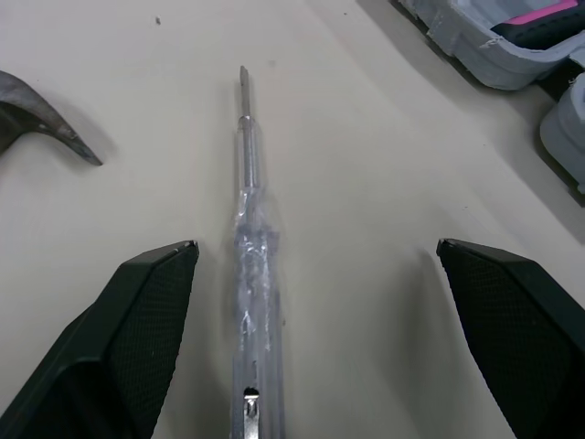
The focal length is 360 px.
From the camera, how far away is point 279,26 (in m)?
0.140

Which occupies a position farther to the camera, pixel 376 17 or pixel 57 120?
pixel 376 17

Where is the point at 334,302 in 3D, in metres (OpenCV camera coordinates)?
(0.012, 0.023, 0.100)

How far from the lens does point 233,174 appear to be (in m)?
0.113

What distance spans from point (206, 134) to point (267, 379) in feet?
0.255

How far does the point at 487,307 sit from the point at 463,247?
0.057 ft

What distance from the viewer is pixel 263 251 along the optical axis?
10.3 centimetres

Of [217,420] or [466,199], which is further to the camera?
[466,199]

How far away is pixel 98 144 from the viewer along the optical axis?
117mm

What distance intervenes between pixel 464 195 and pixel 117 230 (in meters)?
0.109

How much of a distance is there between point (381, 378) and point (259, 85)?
0.102 m

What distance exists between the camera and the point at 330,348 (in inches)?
3.73

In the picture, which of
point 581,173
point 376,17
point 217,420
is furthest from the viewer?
point 376,17

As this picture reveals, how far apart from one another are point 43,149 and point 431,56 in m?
0.142

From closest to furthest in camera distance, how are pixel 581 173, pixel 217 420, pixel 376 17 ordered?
pixel 217 420 < pixel 581 173 < pixel 376 17

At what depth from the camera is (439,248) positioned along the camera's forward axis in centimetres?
10.1

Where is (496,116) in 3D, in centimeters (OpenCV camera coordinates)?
(7.3, -3.6, 12.6)

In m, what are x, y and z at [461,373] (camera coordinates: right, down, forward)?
(0.045, 0.041, 0.093)

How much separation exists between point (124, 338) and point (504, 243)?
0.106 meters

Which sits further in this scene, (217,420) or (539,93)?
(539,93)

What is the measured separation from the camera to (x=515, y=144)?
12.2 cm

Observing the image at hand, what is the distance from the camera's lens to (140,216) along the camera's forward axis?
4.26 inches

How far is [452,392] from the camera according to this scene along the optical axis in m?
0.091
